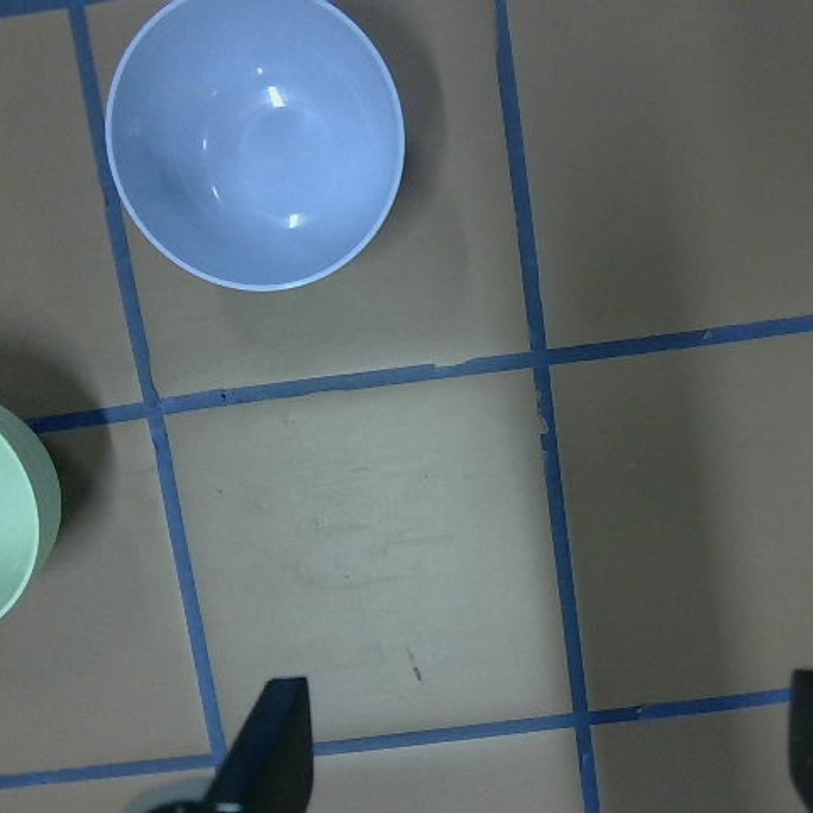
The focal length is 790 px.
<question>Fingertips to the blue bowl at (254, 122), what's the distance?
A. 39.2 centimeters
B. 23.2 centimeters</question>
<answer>A</answer>
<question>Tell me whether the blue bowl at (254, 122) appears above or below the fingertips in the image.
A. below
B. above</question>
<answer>B</answer>
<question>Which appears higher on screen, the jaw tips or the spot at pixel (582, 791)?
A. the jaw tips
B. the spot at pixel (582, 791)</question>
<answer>A</answer>
